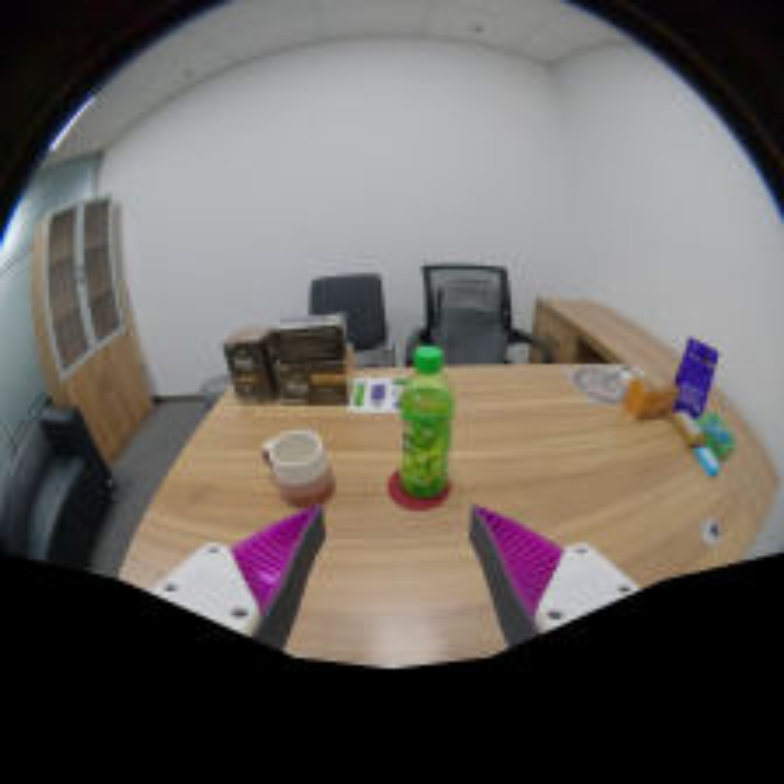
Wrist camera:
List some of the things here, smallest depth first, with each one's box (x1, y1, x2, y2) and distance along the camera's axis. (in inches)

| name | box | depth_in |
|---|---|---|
| green plastic bottle | [399, 346, 455, 497] | 13.0 |
| red round coaster | [388, 469, 452, 511] | 16.2 |
| white mug | [262, 430, 336, 508] | 16.9 |
| dark brown box | [273, 312, 346, 364] | 21.3 |
| dark brown box | [224, 326, 276, 402] | 22.0 |
| dark brown box | [273, 343, 354, 406] | 22.9 |
| wooden cabinet | [528, 301, 616, 364] | 43.6 |
| black office chair | [406, 266, 553, 368] | 49.0 |
| black office chair | [308, 273, 396, 368] | 57.7 |

